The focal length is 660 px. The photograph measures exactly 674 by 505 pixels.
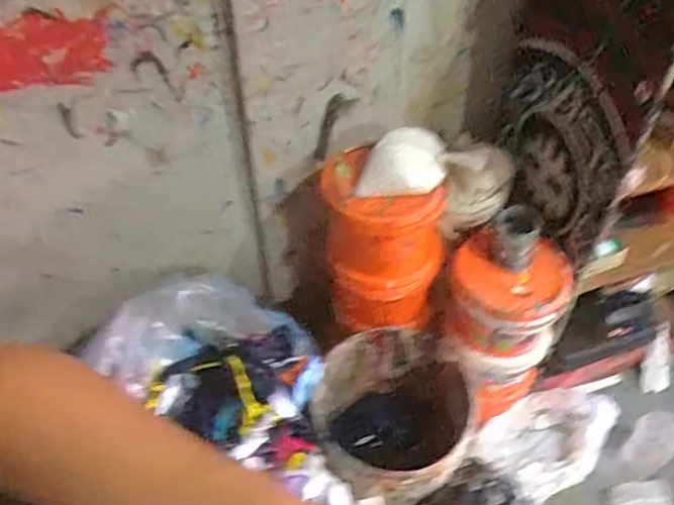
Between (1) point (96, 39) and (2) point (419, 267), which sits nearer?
(1) point (96, 39)

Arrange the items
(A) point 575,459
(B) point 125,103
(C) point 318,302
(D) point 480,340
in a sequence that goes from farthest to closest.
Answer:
(C) point 318,302
(A) point 575,459
(D) point 480,340
(B) point 125,103

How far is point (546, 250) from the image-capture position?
1224mm

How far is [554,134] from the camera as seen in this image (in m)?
1.232

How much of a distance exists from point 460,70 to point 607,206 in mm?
401

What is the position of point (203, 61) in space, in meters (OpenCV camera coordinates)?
(-0.222, -0.322, 1.108)

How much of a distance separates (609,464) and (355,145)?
0.943m

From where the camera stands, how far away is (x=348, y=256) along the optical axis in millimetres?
1199

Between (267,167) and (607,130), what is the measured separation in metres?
0.629

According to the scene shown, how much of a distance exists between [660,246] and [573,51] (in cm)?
55.5

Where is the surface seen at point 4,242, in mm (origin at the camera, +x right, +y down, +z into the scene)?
(-625, -19, 1280)

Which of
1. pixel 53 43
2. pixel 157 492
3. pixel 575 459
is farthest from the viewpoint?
pixel 575 459

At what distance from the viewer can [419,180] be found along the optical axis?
1122 mm

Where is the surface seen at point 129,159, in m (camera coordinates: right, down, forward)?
(-0.374, -0.171, 1.213)

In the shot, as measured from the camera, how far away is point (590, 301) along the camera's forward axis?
4.784 ft

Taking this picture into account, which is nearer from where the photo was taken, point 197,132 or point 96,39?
point 96,39

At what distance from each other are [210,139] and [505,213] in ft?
1.876

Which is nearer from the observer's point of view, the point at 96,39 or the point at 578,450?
the point at 96,39

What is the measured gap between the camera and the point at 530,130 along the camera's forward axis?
126.5cm

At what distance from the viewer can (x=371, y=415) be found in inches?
56.52

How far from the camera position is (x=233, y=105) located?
3.828ft

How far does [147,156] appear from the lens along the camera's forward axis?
1220 mm

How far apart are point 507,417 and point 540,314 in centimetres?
40.6
